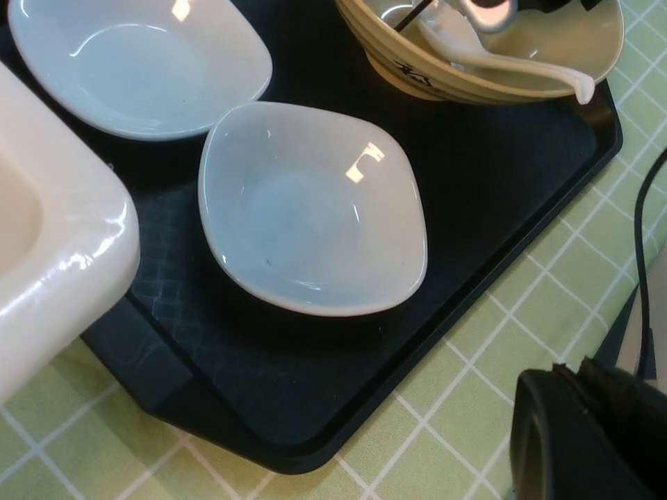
Work out which of the green table seen at 480,388 and pixel 652,49 is closer to the camera.
A: pixel 652,49
B: the green table seen at 480,388
B
How far is the green table seen at 480,388 located from pixel 380,171?
A: 13.5 centimeters
B: 25.5 centimeters
A
Please compute the straight-line distance between pixel 652,49 and pixel 453,468.
A: 31.8 centimeters
B: 46.1 centimeters
B
So how much further back is pixel 493,67 than pixel 453,468, then?
A: 5.6 centimeters
B: 11.6 centimeters
C: 8.1 centimeters
C
between pixel 418,433 and pixel 12,453 which is further from camera
A: pixel 12,453
B: pixel 418,433
B
